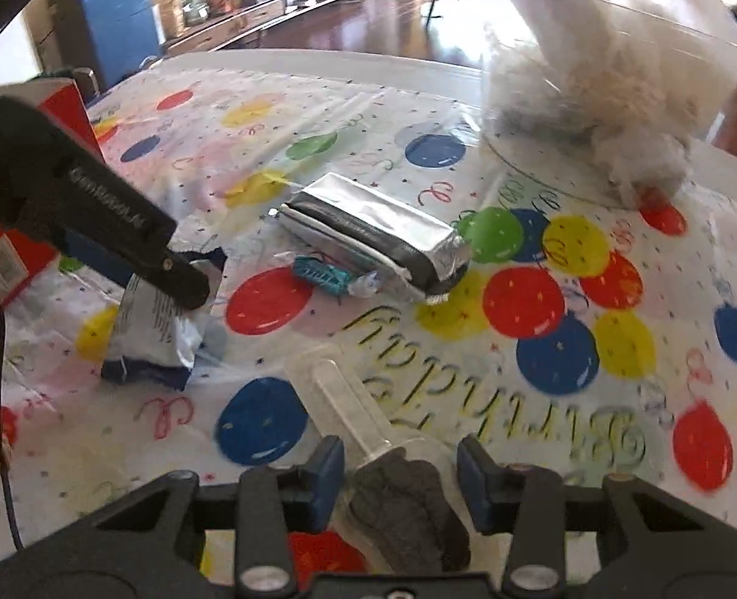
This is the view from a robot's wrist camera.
Q: Checking: how far is the point at [106, 54] from my camera right now? A rough figure will do. Write numbers in words.
A: one hundred seventy-three centimetres
Q: Checking: how far is the point at [542, 304] from my camera right now? A rough figure will do. Write numbers in words.
A: twenty-three centimetres
Q: Pick the farther one: the point at [454, 195] or the point at [277, 3].
A: the point at [277, 3]
Q: Quick one: depth of the point at [352, 334]? A rough figure will do. Write numbers in words.
A: twenty-two centimetres
Q: What is the distance between the camera and the point at [578, 202]? A rough figure will do. Write numbers in words.
A: twenty-eight centimetres
Q: Need depth of the point at [563, 219] from the camera. A rough figure will do. Write numbers in words.
A: twenty-seven centimetres
Q: Compute the norm of the vector from the point at [542, 304] to the point at [454, 195]. A rough figure will do. Write numbers in words.
A: ten centimetres
Q: how far is the point at [578, 202] from the point at [106, 54] in real life
A rough figure will do. Write numbers in words.
A: two hundred thirty-three centimetres
